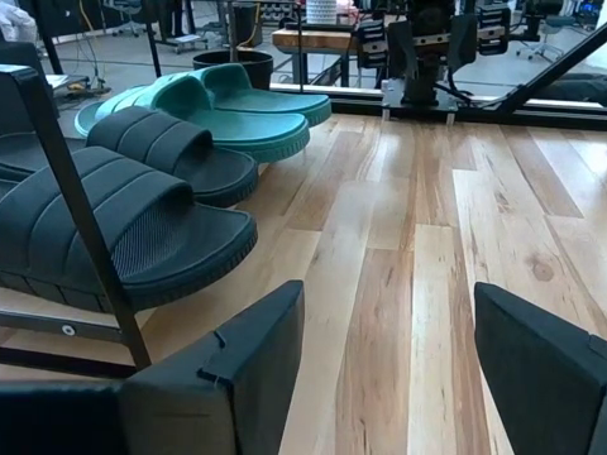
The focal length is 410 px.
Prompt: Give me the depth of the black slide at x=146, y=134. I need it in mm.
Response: Somewhere near 328 millimeters.

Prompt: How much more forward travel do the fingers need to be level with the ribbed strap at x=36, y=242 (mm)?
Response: It's 108 millimeters.

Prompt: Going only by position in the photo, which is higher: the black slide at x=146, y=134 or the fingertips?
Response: In the photo, the black slide at x=146, y=134 appears higher than the fingertips.

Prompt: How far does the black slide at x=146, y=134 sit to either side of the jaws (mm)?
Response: Should be 182 millimeters left.

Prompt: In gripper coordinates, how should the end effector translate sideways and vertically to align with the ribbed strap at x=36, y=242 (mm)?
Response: Shift 186 millimeters left and 25 millimeters down.

